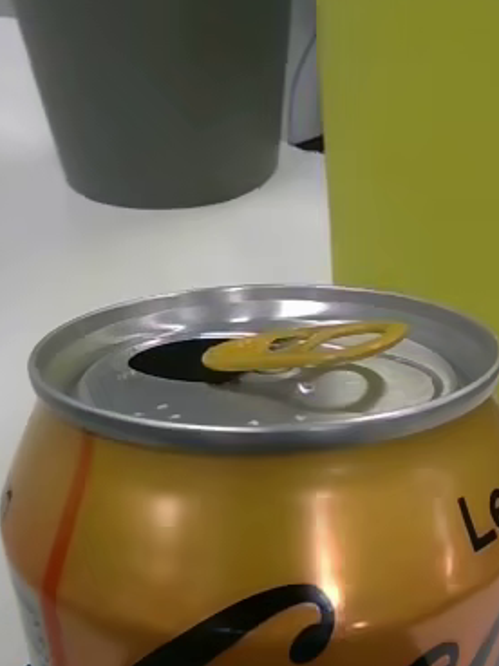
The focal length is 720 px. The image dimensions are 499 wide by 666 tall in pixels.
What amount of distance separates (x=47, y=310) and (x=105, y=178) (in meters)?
0.132

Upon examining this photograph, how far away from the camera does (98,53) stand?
1.454 feet

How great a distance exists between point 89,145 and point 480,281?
1.066 ft

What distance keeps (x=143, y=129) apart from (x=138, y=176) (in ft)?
0.114

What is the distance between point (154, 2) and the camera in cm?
42.2

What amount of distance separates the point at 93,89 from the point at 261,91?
0.107 meters

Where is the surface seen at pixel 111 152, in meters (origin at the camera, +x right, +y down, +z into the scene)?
(-0.090, -0.117, 0.488)

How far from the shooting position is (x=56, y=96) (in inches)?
19.31

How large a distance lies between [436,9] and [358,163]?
0.212 ft

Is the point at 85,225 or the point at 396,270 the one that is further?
the point at 85,225

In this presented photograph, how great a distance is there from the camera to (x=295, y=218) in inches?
19.41

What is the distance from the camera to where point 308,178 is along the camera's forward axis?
0.544 m

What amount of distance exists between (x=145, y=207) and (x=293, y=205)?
0.338 feet

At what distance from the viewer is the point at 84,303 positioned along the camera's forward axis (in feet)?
1.368

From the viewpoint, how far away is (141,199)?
1.663ft

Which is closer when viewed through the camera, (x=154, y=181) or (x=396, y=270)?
(x=396, y=270)

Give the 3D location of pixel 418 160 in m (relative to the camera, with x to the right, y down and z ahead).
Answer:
(0.056, -0.057, 0.242)

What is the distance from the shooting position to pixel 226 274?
0.439 meters

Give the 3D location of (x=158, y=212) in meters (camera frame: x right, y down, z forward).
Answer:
(-0.063, -0.082, 0.509)

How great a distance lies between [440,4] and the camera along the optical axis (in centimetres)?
20.8
